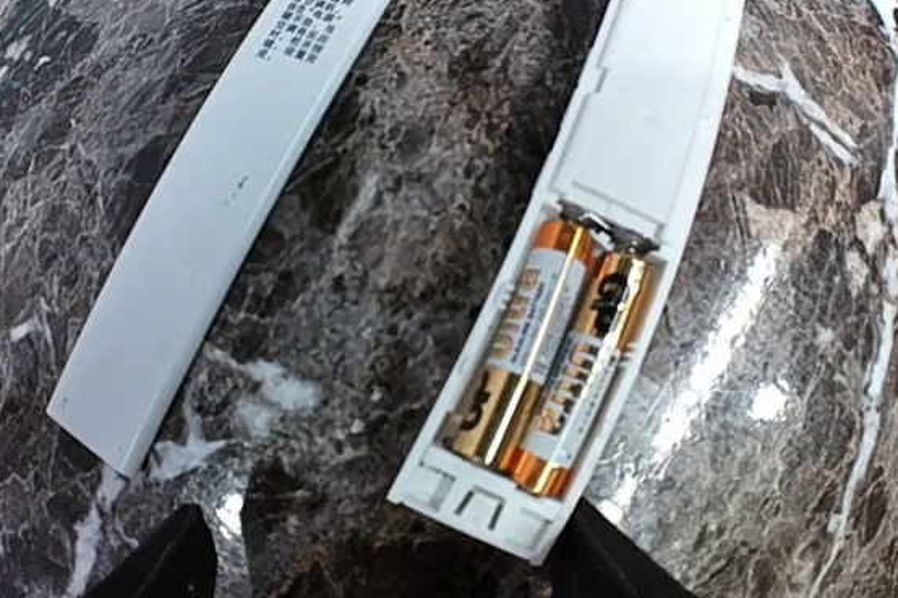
**Question:** How far should the hand move laterally to line up with the white remote control near (177, 266), in centimeters?
**Answer:** 4.5 left

**Question:** How far forward until the jaws are level with the white remote control near (177, 266), in centimeters? Number only.
**Answer:** 4.2

**Question:** Which vertical adjustment, up or down in the camera picture, aims the jaws straight at the white remote control near (177, 266)?
**Answer:** up

